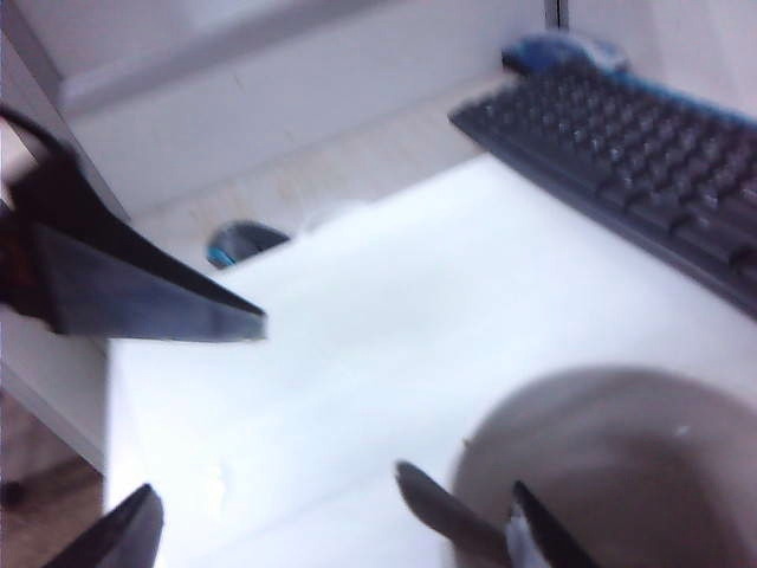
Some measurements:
Query: Determine the axial distance between the fingertips and the black keyboard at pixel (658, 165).
Result: 0.295 m
Query: side-to-side offset of the black keyboard from fingertips
Result: right 0.188 m
